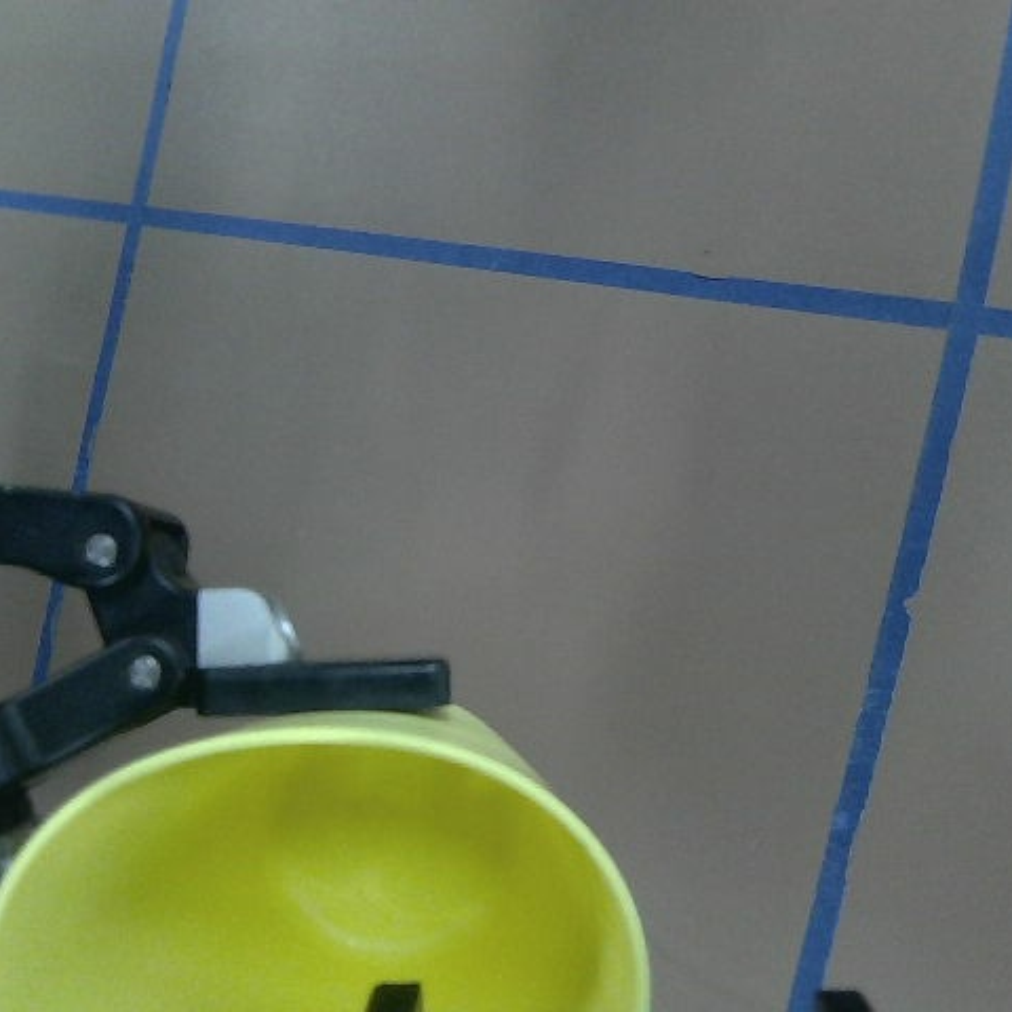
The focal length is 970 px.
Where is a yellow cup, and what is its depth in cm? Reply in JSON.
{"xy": [294, 863], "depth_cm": 20.5}
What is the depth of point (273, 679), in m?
0.177
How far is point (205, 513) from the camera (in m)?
0.477
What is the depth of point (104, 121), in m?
0.520
